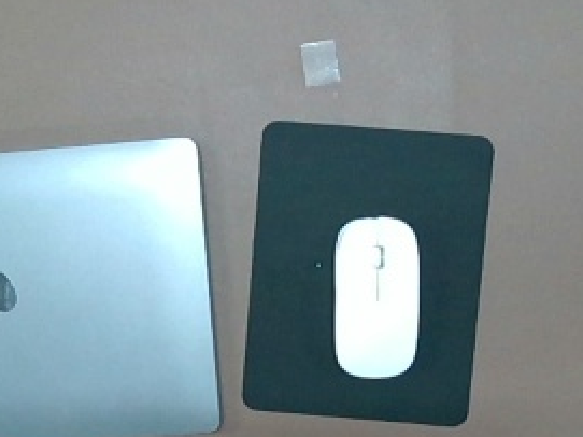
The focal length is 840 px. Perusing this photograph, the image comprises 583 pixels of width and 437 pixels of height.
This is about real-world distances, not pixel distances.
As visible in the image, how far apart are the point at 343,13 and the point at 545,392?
30.2 cm

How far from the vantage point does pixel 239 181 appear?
1.949 feet

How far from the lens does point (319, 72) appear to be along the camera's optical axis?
594 millimetres

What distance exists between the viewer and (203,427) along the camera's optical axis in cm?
58.2

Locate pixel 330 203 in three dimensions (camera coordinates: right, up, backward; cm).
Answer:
(2.7, 1.0, -59.3)

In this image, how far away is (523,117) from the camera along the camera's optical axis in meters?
0.592

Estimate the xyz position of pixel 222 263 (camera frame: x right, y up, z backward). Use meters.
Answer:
(-0.049, -0.033, -0.593)

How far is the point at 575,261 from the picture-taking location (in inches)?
23.25

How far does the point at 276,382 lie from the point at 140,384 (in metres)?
0.097

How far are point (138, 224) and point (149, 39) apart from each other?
130 mm

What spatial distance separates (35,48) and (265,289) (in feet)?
0.774

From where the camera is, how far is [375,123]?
0.593 meters

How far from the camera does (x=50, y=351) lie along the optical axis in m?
0.582

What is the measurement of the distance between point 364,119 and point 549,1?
15.0cm

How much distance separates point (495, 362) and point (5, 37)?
0.417 metres

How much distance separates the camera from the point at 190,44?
596 millimetres

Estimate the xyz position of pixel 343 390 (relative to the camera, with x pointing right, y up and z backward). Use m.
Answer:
(0.037, -0.124, -0.591)

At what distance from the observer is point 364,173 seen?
59.3 centimetres
